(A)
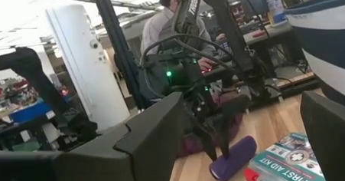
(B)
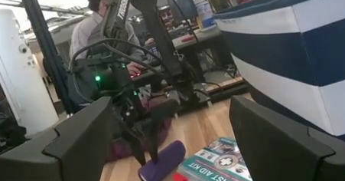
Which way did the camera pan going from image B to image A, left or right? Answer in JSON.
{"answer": "left"}

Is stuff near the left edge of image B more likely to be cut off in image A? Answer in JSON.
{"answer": "no"}

